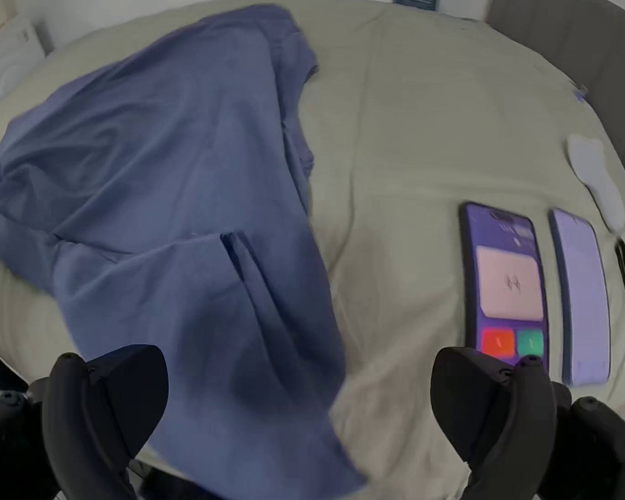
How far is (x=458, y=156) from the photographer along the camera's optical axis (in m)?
0.189

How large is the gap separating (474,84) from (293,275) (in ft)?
1.075

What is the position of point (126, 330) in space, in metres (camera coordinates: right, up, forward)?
(-0.112, -0.052, 0.128)

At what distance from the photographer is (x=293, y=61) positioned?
24.7cm

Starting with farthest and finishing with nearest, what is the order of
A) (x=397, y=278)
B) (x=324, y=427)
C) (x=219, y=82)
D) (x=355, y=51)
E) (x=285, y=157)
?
(x=355, y=51), (x=219, y=82), (x=285, y=157), (x=397, y=278), (x=324, y=427)

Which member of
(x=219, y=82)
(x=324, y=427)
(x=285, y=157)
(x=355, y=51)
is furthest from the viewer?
(x=355, y=51)

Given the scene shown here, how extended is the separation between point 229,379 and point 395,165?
0.178 meters

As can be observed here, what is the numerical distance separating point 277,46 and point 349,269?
11.89 inches

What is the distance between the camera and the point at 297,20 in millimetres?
326

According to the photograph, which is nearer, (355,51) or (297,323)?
(297,323)

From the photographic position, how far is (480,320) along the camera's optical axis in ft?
0.430

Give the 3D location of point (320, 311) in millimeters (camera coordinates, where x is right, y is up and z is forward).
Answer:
(5, -33, 137)

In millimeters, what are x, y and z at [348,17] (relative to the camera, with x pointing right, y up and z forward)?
(73, 420, 344)

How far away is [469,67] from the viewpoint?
267 millimetres

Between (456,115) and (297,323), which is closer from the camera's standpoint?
(297,323)

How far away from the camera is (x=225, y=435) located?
0.109 m

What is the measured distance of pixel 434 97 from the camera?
0.225 metres

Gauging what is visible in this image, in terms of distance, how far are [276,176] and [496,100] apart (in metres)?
0.293

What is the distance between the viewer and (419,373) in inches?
4.85

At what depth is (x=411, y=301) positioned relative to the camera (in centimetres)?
14.0

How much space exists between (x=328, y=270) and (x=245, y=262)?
0.048m

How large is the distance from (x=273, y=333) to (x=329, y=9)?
1.901 ft

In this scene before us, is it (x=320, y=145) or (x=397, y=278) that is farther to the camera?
(x=320, y=145)
